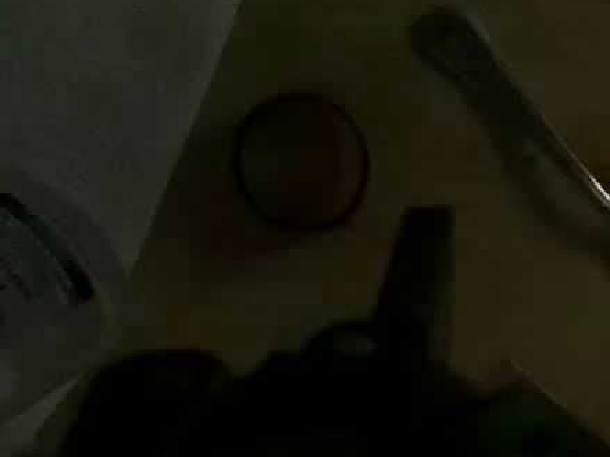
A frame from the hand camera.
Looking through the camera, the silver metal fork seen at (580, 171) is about 17 inches away.
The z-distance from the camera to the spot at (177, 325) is 19 inches.
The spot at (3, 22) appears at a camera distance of 19 inches.
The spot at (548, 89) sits 17 inches from the camera.
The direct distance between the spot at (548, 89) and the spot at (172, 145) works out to 7 inches.
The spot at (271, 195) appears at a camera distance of 18 inches.
